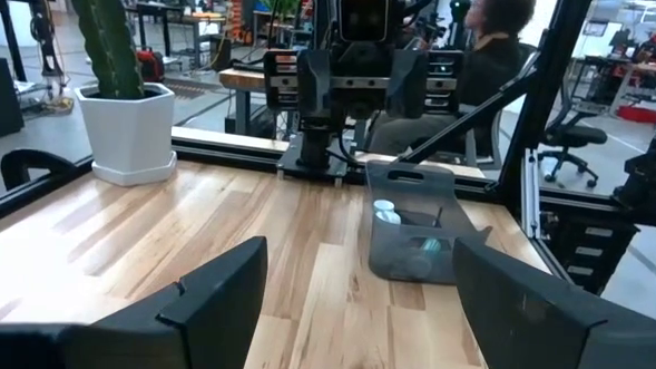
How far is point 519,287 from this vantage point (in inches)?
2.89

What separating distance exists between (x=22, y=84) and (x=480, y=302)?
4761 mm

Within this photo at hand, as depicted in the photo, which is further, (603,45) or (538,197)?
(603,45)

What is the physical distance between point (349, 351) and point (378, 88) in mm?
246

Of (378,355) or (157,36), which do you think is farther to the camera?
(157,36)

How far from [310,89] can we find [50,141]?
348.5 cm

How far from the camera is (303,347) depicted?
337 mm

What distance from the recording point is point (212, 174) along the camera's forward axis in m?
0.663

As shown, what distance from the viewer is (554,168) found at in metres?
3.444

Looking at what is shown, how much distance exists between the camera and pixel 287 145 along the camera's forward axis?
2.689 feet

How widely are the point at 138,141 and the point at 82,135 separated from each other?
317.4 centimetres

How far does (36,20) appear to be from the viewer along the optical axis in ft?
12.714

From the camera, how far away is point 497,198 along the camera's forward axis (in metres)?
0.665

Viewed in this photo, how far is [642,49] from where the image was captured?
4.432 meters

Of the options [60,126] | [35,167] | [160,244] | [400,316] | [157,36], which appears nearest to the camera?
[400,316]

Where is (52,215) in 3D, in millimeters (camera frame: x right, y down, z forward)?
(-374, 42, 491)

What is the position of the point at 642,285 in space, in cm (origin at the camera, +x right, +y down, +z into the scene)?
(189.0, 61.0, 209.9)
